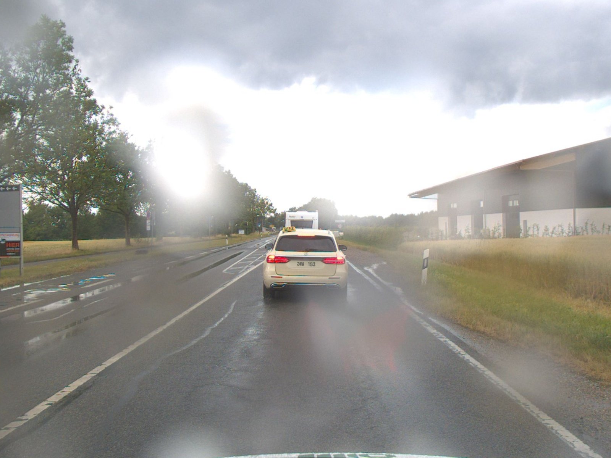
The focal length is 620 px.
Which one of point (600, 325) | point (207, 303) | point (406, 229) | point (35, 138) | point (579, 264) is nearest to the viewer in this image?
point (600, 325)

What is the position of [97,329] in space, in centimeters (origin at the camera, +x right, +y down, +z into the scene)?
(-319, 147, 956)

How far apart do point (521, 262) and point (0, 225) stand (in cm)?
1894

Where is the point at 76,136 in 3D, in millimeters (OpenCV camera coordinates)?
(-11800, -4568, 31908)

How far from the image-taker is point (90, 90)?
36243mm

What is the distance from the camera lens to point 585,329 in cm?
821

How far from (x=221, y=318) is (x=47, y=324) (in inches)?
114

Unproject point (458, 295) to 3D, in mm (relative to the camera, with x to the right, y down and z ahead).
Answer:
(3050, 1259, 12259)

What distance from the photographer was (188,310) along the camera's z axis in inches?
448

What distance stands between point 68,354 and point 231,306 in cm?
449

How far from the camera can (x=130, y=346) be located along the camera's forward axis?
7.93 m

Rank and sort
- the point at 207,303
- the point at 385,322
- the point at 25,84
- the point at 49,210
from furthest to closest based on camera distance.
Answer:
1. the point at 49,210
2. the point at 25,84
3. the point at 207,303
4. the point at 385,322

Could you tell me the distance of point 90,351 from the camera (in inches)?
308

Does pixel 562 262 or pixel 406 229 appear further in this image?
pixel 406 229

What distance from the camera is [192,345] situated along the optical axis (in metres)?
7.92

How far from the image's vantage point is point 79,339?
8570 mm

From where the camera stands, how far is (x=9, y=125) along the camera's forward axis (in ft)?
102

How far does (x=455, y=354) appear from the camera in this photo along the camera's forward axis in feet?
24.2

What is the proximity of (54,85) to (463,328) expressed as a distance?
31886mm

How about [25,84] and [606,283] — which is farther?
[25,84]

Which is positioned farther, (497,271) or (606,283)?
(497,271)

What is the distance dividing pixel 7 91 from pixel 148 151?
31.7 metres

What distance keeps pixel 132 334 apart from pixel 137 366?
7.09 feet
